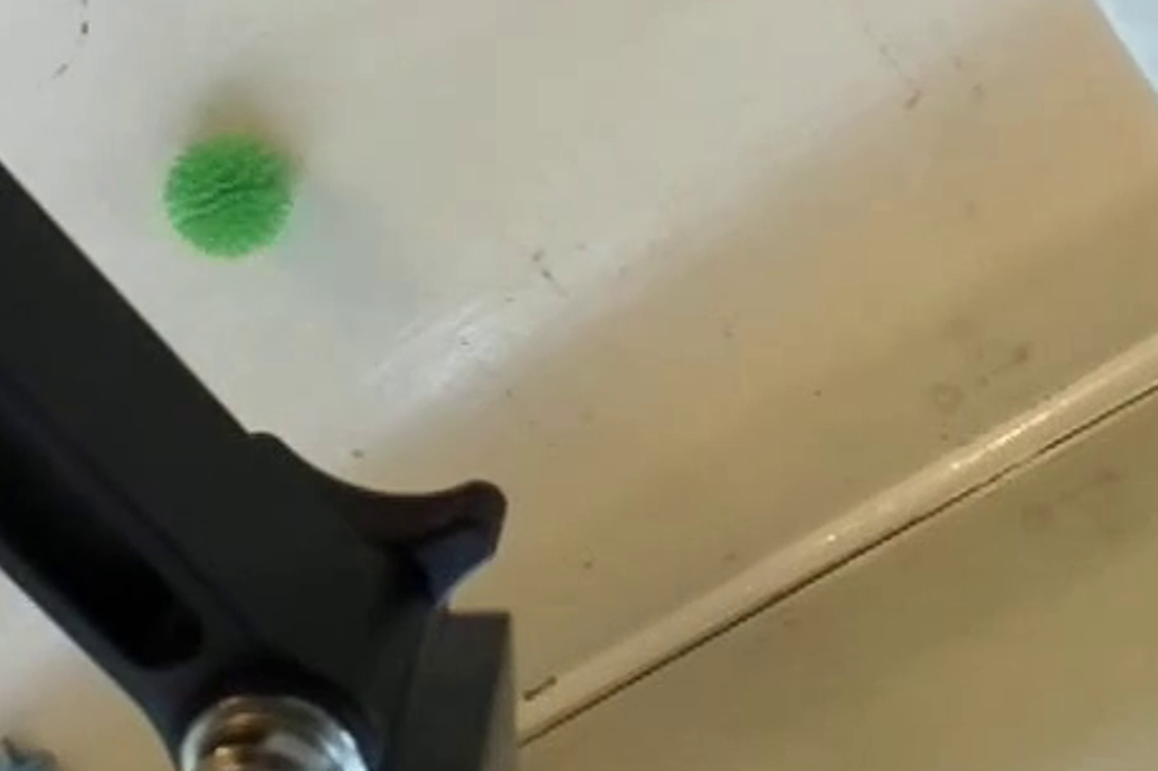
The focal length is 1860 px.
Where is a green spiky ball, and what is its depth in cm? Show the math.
Location: (229, 199)
Opposite edges: (163, 197), (292, 197)
Size in pixels = 292 − 163 = 129 px
True size ≈ 4.3 cm
Distance from the camera = focal length × true size ÷ size in pixels = 1860 × 4.3 ÷ 129 = 62.0 cm
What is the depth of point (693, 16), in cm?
56.5
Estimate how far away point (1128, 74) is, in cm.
56.1
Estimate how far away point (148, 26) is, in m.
0.579
